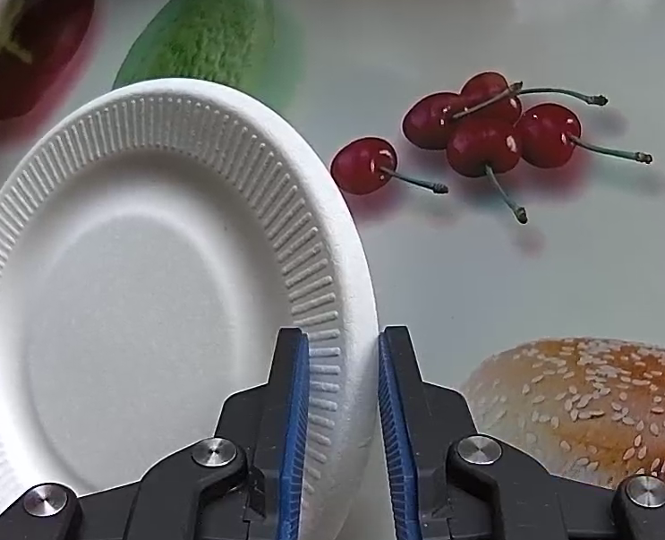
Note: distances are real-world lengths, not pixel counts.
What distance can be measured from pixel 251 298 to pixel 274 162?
3.8 cm

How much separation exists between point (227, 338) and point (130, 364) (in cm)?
3.8

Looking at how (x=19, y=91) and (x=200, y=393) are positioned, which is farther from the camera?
(x=19, y=91)

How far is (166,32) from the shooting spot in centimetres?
20.0

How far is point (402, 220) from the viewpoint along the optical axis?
0.146m

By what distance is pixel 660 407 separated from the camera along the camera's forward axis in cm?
11.1

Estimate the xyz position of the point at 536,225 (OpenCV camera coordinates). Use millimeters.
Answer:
(51, -10, 132)

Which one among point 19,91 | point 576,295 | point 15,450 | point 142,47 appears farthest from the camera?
point 19,91

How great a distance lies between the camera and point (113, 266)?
0.174 m

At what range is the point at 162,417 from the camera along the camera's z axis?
0.158 m

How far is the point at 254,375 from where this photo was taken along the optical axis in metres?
0.148

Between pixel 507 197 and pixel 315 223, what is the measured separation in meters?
0.050

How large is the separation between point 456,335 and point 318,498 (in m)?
0.052

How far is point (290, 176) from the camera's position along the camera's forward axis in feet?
0.461

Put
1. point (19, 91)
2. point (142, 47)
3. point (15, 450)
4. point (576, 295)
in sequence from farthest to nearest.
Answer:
point (19, 91) > point (142, 47) > point (15, 450) > point (576, 295)

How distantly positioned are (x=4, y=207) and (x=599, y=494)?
207mm

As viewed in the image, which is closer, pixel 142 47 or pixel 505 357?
pixel 505 357

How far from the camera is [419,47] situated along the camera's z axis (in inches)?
6.10

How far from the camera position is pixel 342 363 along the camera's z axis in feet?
0.418

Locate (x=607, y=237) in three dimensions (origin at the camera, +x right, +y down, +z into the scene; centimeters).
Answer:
(6.7, -0.6, 12.4)

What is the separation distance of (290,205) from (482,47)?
0.073 meters

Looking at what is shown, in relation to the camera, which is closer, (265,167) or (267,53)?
(265,167)

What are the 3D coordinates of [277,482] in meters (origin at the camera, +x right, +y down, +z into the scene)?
(-0.008, 0.033, 0.081)
